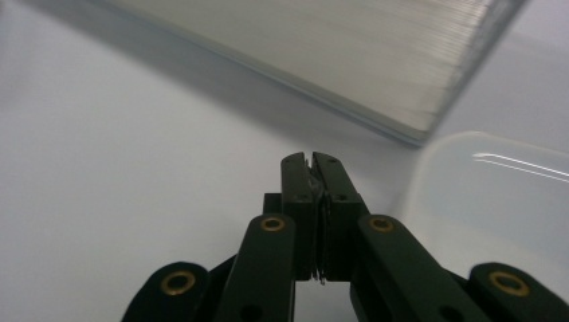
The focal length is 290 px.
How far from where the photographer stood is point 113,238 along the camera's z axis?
0.574 feet

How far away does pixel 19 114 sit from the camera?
0.742 ft

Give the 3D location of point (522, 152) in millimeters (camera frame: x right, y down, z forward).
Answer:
(157, -6, 190)

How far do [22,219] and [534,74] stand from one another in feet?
1.230

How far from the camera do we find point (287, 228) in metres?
0.070

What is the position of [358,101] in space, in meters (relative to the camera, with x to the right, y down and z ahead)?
(0.051, -0.040, 0.197)

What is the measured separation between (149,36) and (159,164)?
0.140 m

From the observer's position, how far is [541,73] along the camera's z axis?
222 mm

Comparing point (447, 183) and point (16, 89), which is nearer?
point (447, 183)

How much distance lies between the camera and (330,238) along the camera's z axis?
3.03 inches

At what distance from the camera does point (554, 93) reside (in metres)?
0.212

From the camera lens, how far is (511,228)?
0.165 m

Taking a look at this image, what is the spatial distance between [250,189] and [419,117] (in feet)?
0.389

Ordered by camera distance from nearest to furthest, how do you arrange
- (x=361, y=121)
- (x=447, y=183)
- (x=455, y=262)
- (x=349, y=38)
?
(x=455, y=262) → (x=447, y=183) → (x=361, y=121) → (x=349, y=38)

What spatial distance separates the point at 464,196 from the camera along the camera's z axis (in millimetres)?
176

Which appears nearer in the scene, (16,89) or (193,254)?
(193,254)

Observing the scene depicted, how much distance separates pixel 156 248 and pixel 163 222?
0.053ft

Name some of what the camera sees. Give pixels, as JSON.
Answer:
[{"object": "clear lid", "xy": [495, 195]}]
